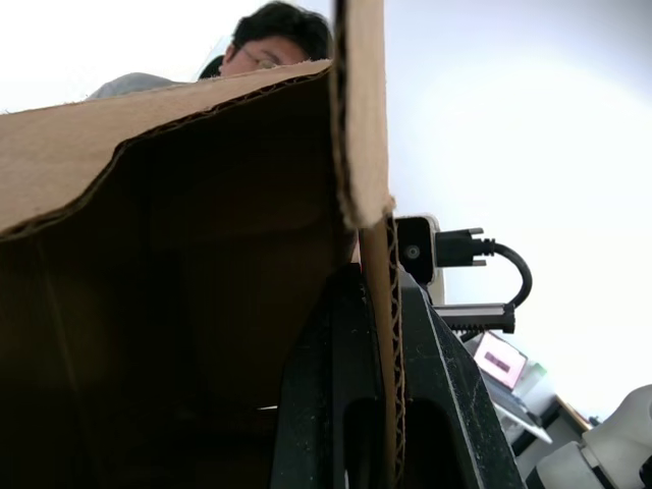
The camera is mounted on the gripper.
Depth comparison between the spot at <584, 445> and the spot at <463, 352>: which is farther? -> spot at <584, 445>
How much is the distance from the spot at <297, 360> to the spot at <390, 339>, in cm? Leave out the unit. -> 1.6
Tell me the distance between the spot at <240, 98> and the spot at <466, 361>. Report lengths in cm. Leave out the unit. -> 5.5
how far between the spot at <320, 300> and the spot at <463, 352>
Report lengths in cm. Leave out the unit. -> 2.7
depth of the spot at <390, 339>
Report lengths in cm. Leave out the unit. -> 6.1
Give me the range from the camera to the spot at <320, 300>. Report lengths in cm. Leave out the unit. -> 7.6
